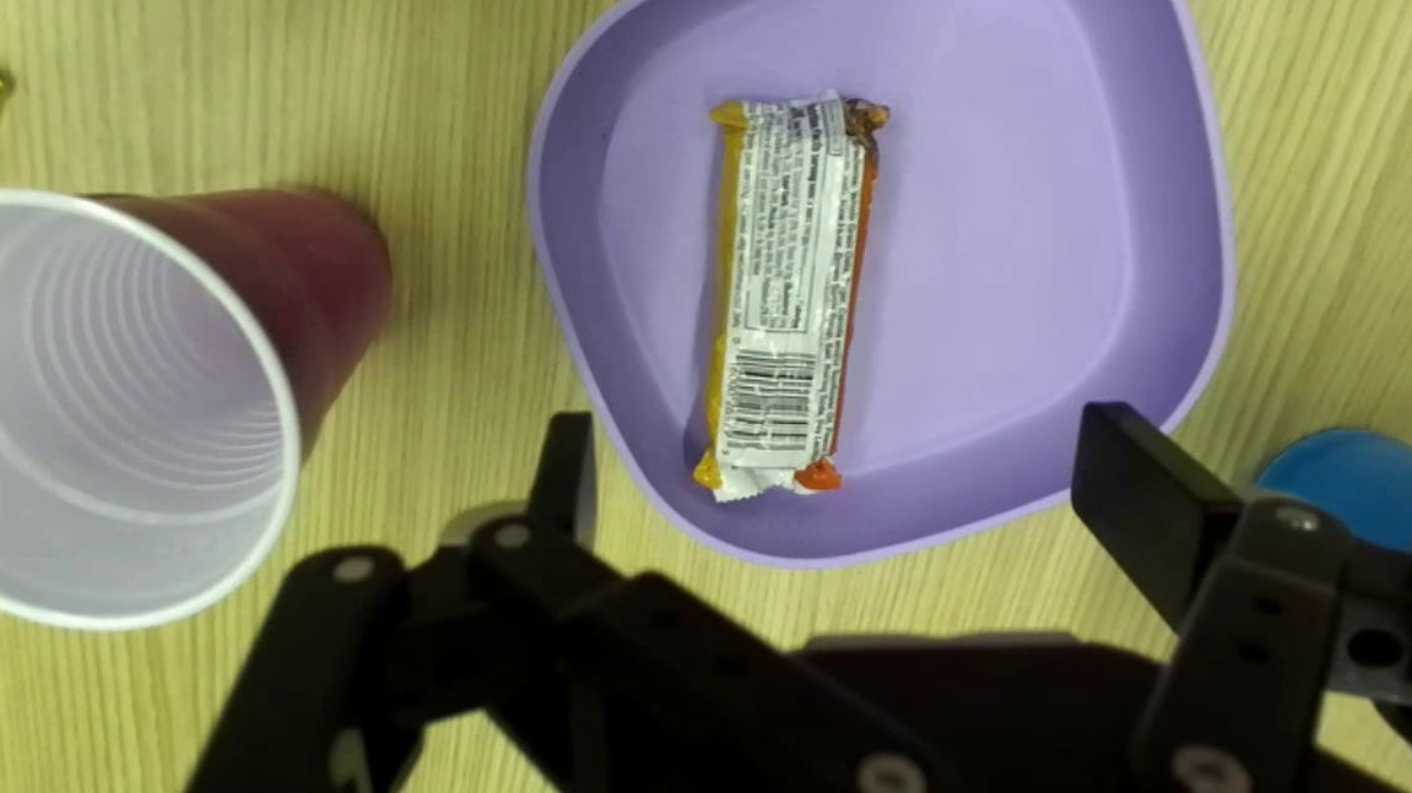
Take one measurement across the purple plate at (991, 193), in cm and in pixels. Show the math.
Physical span: about 18.5 cm
Opposite edges: (561, 325), (1215, 121)
Apparent span = sqrt((1215 - 561)^2 + (325 - 121)^2) = 685 px
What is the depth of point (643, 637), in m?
0.09
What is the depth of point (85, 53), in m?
0.26
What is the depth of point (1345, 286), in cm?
28.3
